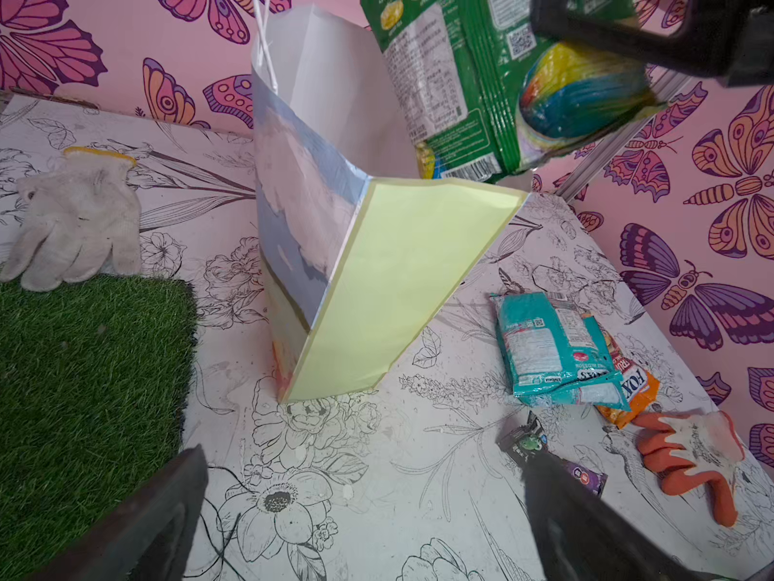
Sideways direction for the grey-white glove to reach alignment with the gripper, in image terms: right.
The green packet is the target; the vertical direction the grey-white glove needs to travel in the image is up.
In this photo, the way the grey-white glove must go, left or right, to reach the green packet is right.
